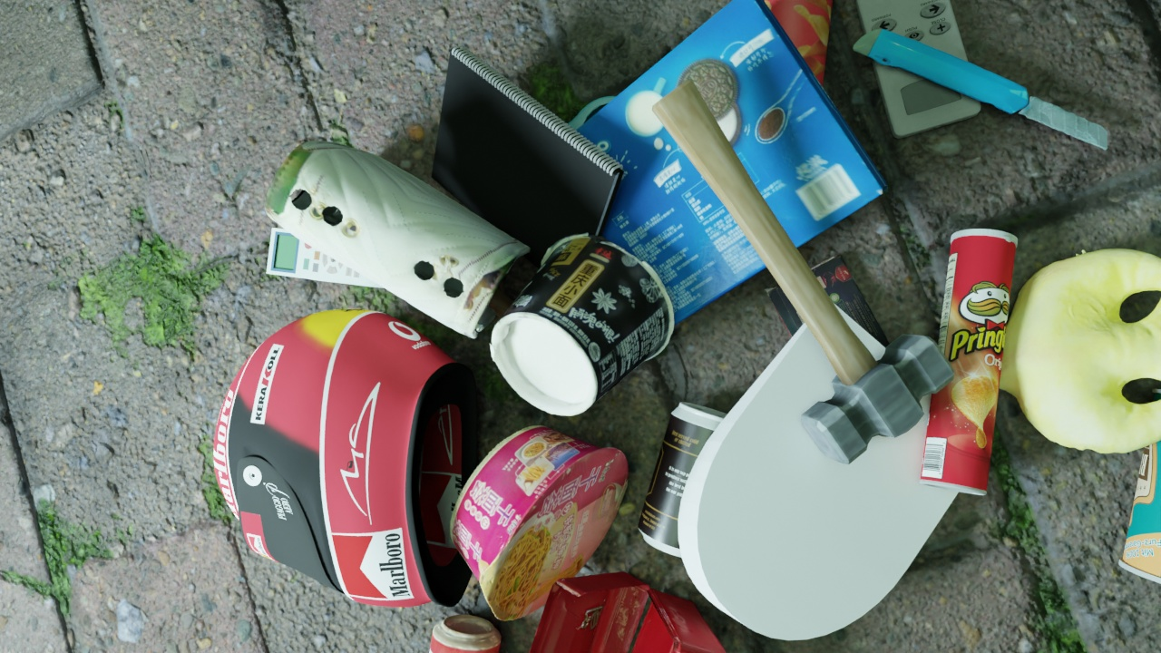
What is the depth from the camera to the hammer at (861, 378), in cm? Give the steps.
Edges: (655, 102), (929, 396)
Actual size across the line of sight ≈ 31.5 cm
Size in the image = sqrt((929 - 655)^2 + (396 - 102)^2) = 402 px
Focal length ≈ 830 px
Depth = focal length * actual size / size in the image = 830 * 31.5 / 402 = 65.0 cm
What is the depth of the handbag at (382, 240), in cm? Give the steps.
Edges: (281, 163), (496, 290)
Actual size across the line of sight ≈ 21.3 cm
Size in the image = sqrt((496 - 281)^2 + (290 - 163)^2) = 250 px
Depth = focal length * actual size / size in the image = 830 * 21.3 / 250 = 70.7 cm
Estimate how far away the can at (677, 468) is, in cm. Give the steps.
Edges: (701, 406), (655, 548)
Actual size across the line of sight ≈ 13.6 cm
Size in the image = sqrt((701 - 655)^2 + (548 - 406)^2) = 149 px
Depth = focal length * actual size / size in the image = 830 * 13.6 / 149 = 75.8 cm
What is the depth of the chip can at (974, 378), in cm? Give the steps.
Edges: (985, 228), (952, 488)
Actual size across the line of sight ≈ 21.9 cm
Size in the image = sqrt((985 - 952)^2 + (488 - 228)^2) = 262 px
Depth = focal length * actual size / size in the image = 830 * 21.9 / 262 = 69.4 cm
